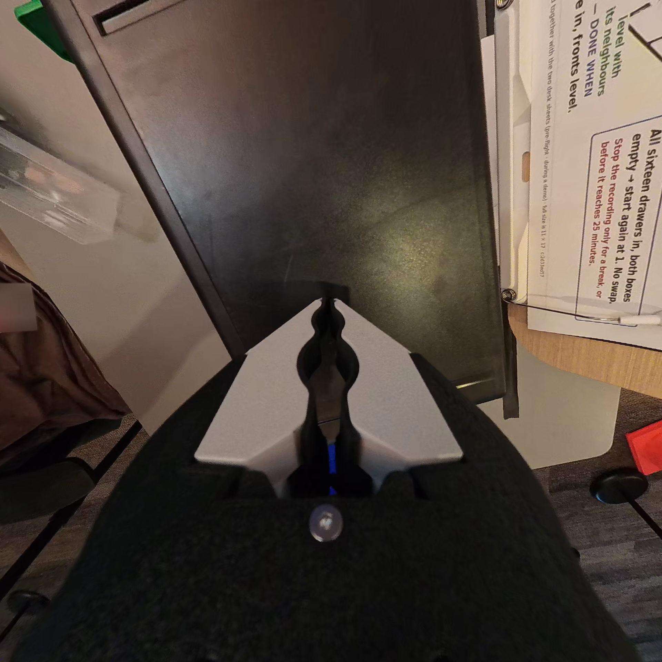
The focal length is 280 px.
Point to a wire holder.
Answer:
[516,152]

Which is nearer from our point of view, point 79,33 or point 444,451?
point 444,451

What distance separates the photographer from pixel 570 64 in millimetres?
163

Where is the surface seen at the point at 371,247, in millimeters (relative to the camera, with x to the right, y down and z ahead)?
(21, -43, 142)

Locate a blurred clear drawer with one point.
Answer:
[53,186]

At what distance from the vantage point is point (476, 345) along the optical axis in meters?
0.17

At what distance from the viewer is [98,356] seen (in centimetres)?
40.5

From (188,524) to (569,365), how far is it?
301mm

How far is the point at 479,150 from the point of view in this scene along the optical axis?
12.9cm

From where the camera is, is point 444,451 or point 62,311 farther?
point 62,311

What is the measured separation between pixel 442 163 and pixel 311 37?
73 mm

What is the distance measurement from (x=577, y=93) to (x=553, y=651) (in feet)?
0.83

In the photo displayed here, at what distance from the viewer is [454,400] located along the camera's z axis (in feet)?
0.26

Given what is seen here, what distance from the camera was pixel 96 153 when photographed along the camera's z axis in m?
0.30

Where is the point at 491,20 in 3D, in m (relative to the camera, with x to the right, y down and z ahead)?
(0.142, -0.275, 0.246)

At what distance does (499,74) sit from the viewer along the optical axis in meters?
0.18

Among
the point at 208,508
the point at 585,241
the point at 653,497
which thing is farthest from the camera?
the point at 653,497

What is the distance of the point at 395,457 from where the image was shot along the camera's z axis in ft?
0.21

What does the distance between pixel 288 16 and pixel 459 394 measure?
0.15 metres
